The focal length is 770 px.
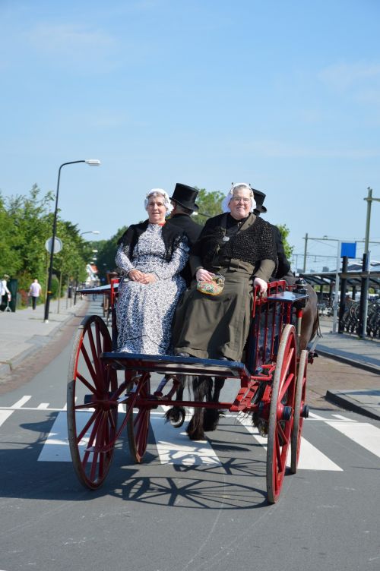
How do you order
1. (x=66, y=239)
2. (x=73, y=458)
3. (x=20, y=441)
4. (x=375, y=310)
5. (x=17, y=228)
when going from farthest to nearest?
1. (x=66, y=239)
2. (x=17, y=228)
3. (x=375, y=310)
4. (x=20, y=441)
5. (x=73, y=458)

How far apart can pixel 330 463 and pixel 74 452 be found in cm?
282

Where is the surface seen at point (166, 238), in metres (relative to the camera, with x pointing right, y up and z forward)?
(-0.19, 0.38, 6.25)

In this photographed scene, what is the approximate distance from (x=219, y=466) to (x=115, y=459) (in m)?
0.94

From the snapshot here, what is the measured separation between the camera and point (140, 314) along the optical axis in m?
5.63

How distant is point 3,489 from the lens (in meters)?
5.48

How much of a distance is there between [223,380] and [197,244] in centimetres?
150

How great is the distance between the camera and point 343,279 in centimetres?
2984

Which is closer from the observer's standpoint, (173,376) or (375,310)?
(173,376)

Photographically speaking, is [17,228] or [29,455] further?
[17,228]

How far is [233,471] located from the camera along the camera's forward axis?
21.1ft

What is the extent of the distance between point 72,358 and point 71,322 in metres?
29.1

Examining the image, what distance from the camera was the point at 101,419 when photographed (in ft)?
19.1

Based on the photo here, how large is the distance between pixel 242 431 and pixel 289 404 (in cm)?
236

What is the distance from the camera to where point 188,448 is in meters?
7.28

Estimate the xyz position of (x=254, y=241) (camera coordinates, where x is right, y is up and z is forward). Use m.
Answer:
(0.51, 0.35, 6.16)

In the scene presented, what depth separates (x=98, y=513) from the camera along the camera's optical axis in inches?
195

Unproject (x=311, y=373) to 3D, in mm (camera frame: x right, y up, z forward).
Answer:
(2493, -1821, 15883)

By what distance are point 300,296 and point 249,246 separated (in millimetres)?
609

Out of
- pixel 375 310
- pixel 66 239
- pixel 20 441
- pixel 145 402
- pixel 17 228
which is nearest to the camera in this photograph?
pixel 145 402

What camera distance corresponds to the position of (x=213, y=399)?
7.26 m

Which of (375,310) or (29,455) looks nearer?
(29,455)

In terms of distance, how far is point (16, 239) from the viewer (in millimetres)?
32625
